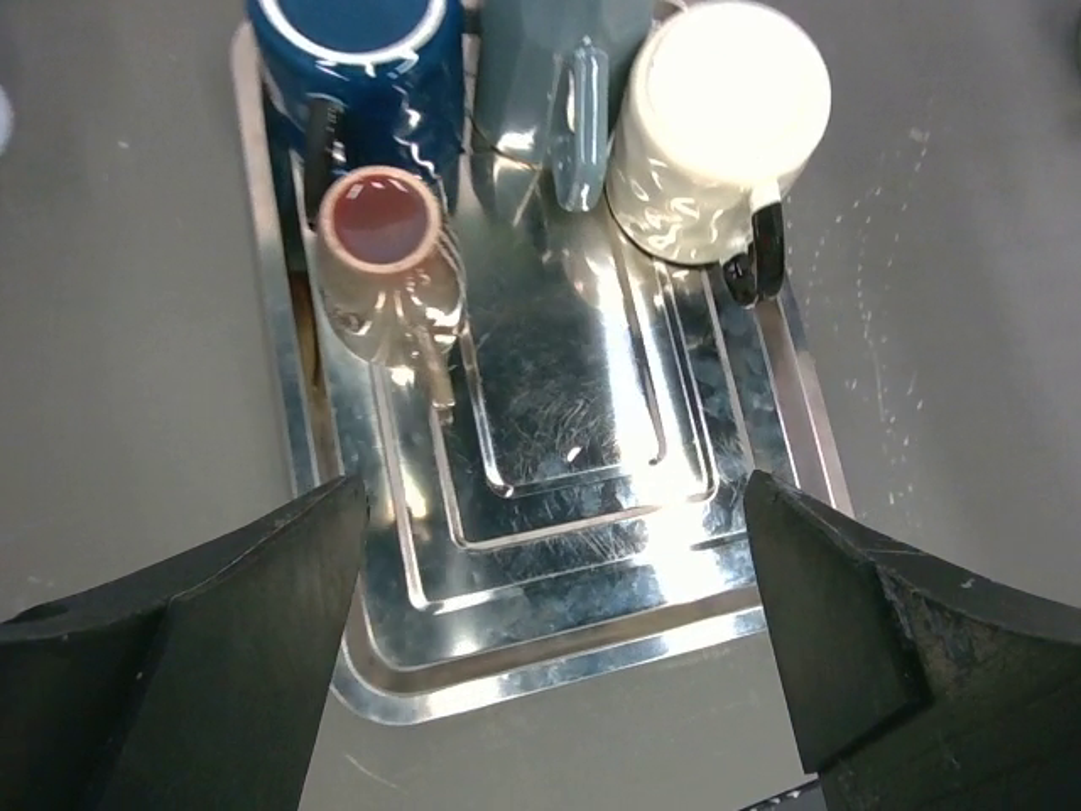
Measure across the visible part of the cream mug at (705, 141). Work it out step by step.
True size ≈ 7.7 cm
Endpoints: (621, 117), (801, 168)
Size in pixels = √((801 − 621)² + (168 − 117)²) = 187 px
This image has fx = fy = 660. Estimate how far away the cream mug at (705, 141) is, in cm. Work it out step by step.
Distance = focal length × true size / size in pixels = 660 × 7.7 / 187 = 27.2 cm
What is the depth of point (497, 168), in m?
0.340
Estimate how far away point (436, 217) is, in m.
0.238
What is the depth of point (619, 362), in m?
0.331
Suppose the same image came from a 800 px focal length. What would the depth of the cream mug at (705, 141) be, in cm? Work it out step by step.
Distance = focal length × true size / size in pixels = 800 × 7.7 / 187 = 32.9 cm
